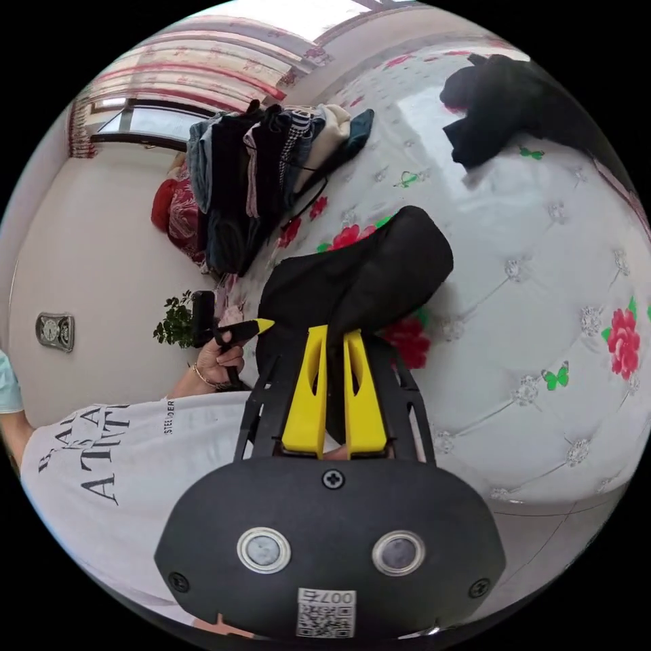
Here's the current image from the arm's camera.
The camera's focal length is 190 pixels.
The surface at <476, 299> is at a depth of 18.2cm.
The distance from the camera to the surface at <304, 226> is 53.2cm.
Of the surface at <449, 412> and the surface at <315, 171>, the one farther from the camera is the surface at <315, 171>.
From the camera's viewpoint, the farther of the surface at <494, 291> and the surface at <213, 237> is the surface at <213, 237>.
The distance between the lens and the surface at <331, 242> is 41.3cm.
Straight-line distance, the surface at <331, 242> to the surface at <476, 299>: 33.1cm.
